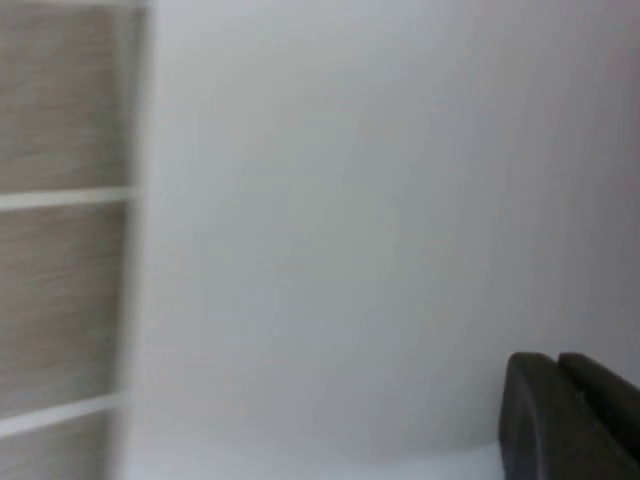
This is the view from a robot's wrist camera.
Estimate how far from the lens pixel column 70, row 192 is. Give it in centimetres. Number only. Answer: 12.1
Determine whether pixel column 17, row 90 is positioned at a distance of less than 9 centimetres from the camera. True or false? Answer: false
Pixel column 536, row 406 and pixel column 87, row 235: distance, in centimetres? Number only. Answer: 8.8
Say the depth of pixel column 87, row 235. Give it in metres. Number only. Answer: 0.122
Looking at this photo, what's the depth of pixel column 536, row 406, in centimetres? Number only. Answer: 9.0
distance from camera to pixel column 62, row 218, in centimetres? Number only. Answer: 12.0
